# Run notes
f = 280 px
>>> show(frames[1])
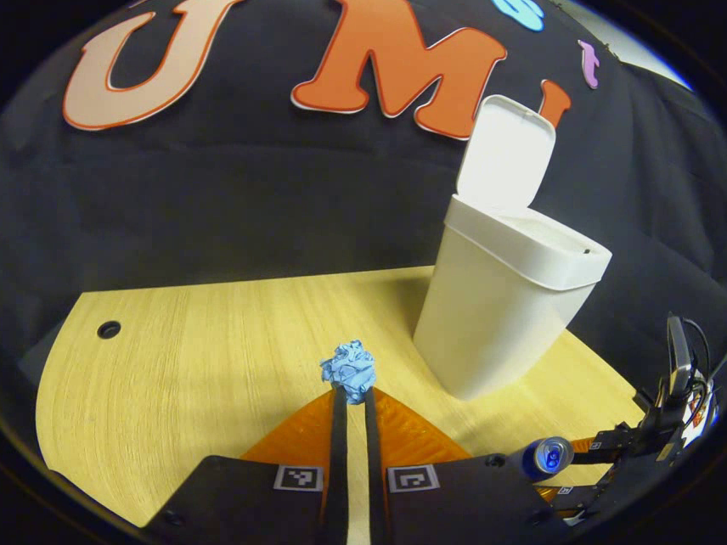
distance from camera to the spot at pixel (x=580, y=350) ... 477 millimetres
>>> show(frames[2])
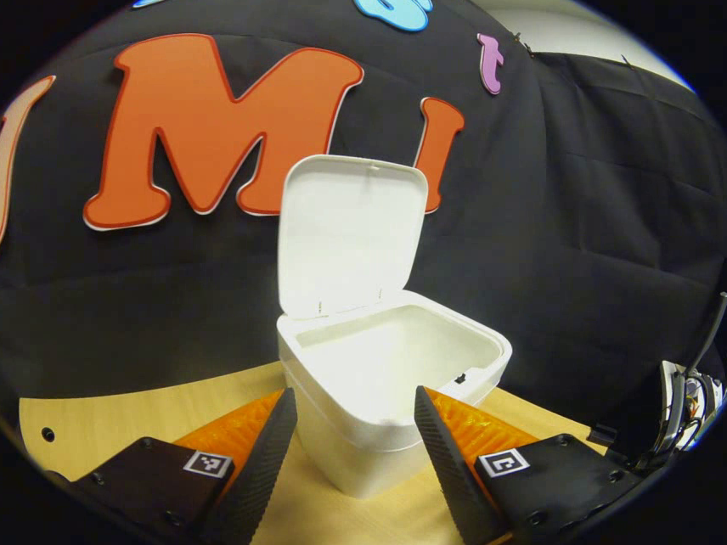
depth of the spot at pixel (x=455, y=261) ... 685 millimetres
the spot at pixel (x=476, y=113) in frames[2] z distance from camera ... 493 millimetres
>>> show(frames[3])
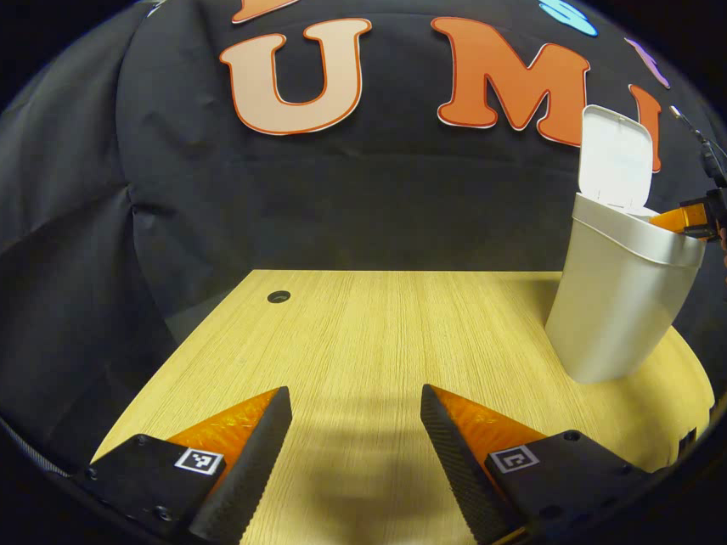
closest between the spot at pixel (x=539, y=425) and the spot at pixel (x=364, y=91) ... the spot at pixel (x=539, y=425)
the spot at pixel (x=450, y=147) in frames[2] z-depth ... 497 millimetres
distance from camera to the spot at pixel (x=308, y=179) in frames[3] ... 490 millimetres
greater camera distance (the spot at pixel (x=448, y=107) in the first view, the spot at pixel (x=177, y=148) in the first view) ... the spot at pixel (x=448, y=107) in the first view
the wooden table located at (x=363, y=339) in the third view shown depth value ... 420 millimetres
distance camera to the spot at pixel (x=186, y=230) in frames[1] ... 356 millimetres
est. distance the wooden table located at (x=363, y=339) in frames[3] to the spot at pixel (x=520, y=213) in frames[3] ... 430 millimetres
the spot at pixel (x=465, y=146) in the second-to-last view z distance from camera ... 521 millimetres
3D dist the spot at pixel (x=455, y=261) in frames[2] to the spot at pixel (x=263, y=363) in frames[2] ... 537 millimetres
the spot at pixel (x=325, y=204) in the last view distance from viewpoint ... 520 millimetres
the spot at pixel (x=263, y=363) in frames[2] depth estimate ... 482 millimetres
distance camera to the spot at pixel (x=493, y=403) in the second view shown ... 464 millimetres
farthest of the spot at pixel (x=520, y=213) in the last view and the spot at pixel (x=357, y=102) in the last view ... the spot at pixel (x=520, y=213) in the last view
